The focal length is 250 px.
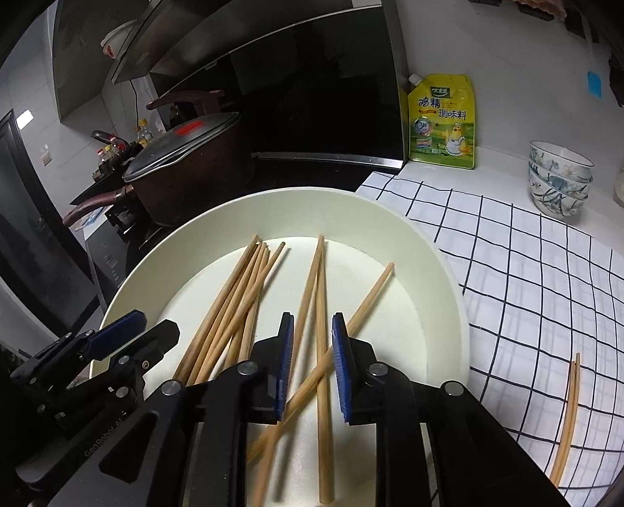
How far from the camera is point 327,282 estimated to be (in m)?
0.22

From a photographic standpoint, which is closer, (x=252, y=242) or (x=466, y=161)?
(x=252, y=242)

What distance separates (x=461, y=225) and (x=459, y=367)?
0.22m

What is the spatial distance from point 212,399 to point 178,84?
856 millimetres

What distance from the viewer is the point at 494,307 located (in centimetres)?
18.3

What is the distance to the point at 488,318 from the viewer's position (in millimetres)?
178

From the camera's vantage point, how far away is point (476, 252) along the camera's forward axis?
0.761ft

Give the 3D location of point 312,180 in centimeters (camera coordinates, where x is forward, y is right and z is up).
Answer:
(43.8, 0.1, 13.3)

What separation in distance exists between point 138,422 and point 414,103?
20.02 inches

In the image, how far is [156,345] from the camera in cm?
11.3

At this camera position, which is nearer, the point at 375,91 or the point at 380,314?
the point at 380,314

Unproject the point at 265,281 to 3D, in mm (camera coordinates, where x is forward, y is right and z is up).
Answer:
(237, -46, -27)

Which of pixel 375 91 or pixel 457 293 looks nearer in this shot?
pixel 457 293

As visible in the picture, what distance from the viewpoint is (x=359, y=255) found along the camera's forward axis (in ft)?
0.76

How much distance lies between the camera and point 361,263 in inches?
8.89

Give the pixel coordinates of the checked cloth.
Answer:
(531, 280)

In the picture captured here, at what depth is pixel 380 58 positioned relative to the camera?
288 mm

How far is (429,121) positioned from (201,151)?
37.3 cm
